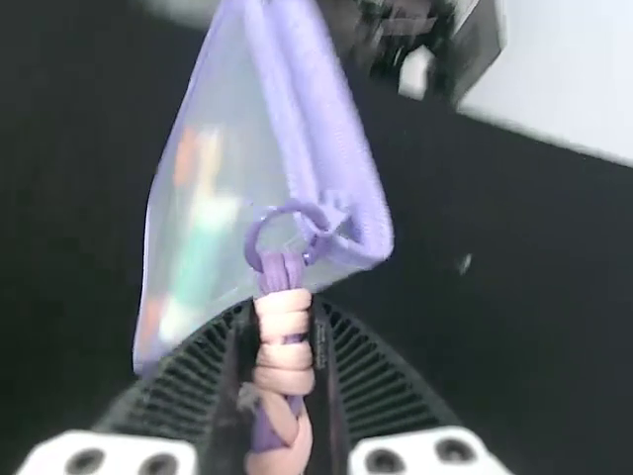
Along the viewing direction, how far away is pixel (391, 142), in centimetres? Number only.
39.3
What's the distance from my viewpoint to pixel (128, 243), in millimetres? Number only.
315
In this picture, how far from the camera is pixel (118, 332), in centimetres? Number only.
29.3
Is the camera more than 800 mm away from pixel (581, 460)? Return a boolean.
false
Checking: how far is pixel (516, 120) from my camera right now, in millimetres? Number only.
823
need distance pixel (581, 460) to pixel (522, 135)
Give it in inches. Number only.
10.9
